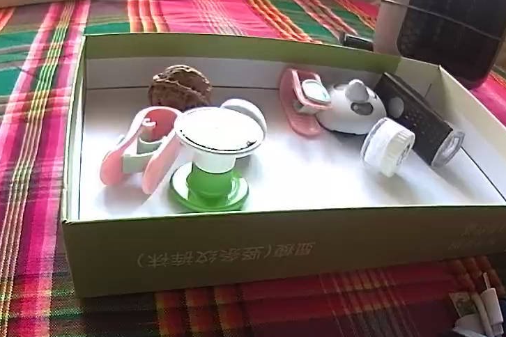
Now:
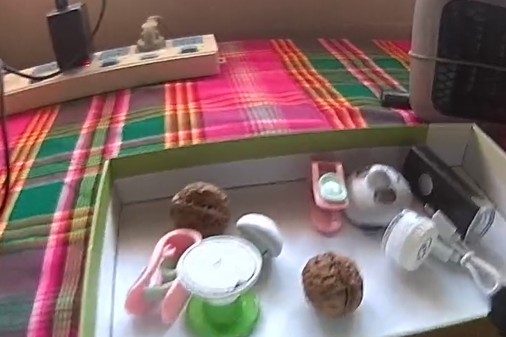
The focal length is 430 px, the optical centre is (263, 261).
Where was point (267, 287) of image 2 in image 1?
[249, 172]
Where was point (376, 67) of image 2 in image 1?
[334, 15]
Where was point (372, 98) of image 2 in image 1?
[332, 38]
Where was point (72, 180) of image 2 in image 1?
[30, 68]
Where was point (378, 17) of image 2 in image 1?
out of view
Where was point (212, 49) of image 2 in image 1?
out of view
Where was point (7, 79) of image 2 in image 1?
out of view
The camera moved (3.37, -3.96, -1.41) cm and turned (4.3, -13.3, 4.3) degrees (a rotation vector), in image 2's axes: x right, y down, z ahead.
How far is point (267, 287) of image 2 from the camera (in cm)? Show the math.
In image 1: (249, 172)
Lens distortion: small
With the camera's turn undone = (249, 172) rotated by (-4.3, 13.3, -4.3) degrees = (344, 202)
Parallax in y = 202 - 287 = -85 px
Pixels from centre = 202 - 261 = -59 px
Depth = (focal length * move down - pixels from centre * move ahead) / parallax = (430 * (-3.96) - (-59) * (-1.41)) / (-85) = (-1702.8 - 83.19) / (-85) = -1785.99 / (-85) = 21.0 cm
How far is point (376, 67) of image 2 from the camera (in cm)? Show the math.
In image 1: (334, 15)
Lens distortion: too large to triangulate
Estimated depth ~ 43.2 cm
